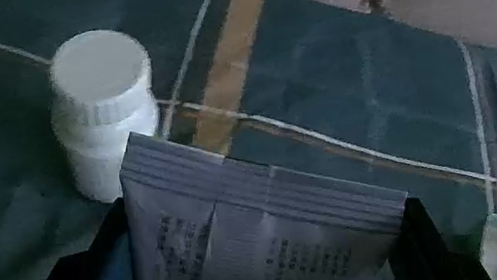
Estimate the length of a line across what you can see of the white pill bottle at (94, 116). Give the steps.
True span: about 5.6 cm
Edges: (51, 117), (157, 115)
Span in pixels = sqrt((157 - 51)^2 + (117 - 115)^2) = 106 px
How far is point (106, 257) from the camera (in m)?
0.092
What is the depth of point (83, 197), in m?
0.292
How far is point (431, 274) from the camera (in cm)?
8.8
